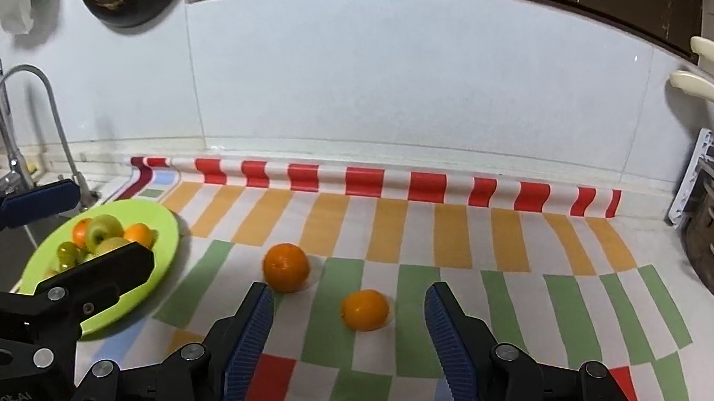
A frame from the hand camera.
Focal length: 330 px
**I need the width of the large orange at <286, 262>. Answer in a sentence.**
To fit around the large orange at <286, 262>, the fingers should spread 0.040 m.

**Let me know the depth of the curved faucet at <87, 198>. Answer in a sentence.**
From where the picture was taken, the curved faucet at <87, 198> is about 0.409 m away.

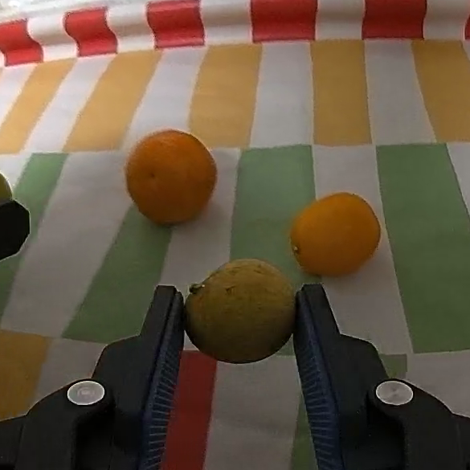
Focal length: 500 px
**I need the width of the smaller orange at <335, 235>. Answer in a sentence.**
To fit around the smaller orange at <335, 235>, the fingers should spread 0.035 m.

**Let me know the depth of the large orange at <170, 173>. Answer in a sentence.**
From where the picture was taken, the large orange at <170, 173> is about 0.207 m away.

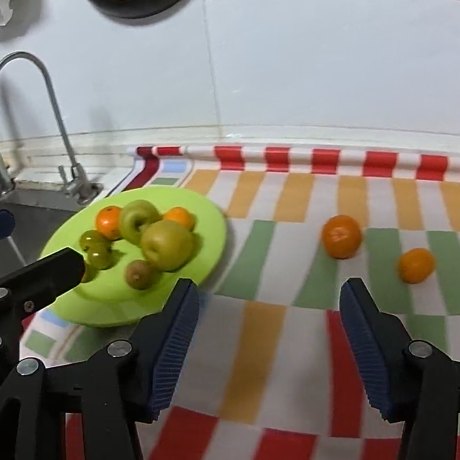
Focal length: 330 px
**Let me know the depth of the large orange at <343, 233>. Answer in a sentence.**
From where the picture was taken, the large orange at <343, 233> is about 0.301 m away.

